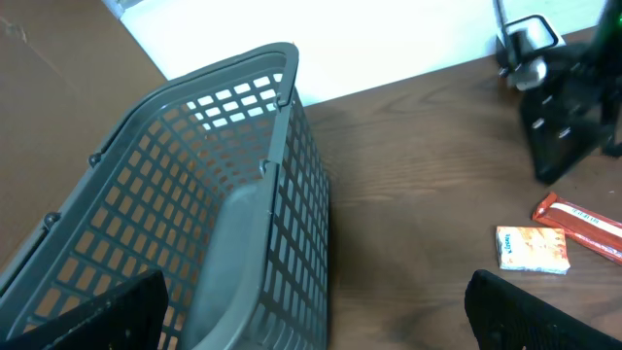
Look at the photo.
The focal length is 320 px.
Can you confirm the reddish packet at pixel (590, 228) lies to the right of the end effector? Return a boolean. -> true
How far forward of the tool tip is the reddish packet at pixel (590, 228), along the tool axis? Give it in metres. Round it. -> roughly 0.24m
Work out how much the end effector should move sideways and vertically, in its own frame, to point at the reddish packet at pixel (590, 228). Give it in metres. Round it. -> right 0.34m, down 0.16m
